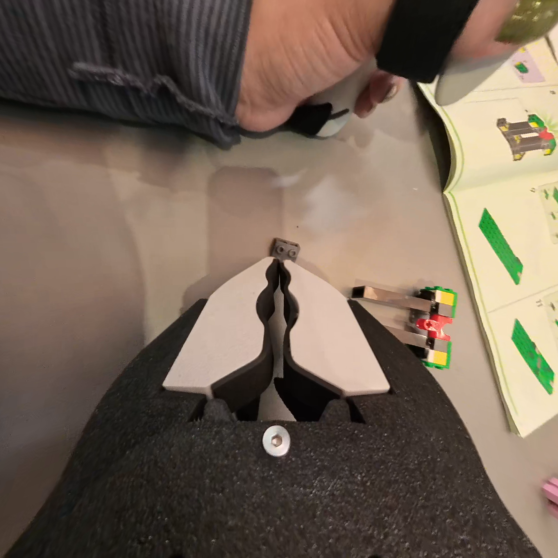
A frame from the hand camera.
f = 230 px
* **Euclidean distance the grey table at [105, 241] to the open instruction booklet at [513, 241]:** 12.0 inches
* **depth at the point at [240, 292]:** 3.9 inches
* **dist the point at [109, 309] to the point at [240, 292]:** 3.3 inches
* **range offset the part-built model at [423, 326] behind the grey table at [105, 241]:** 1.1 inches
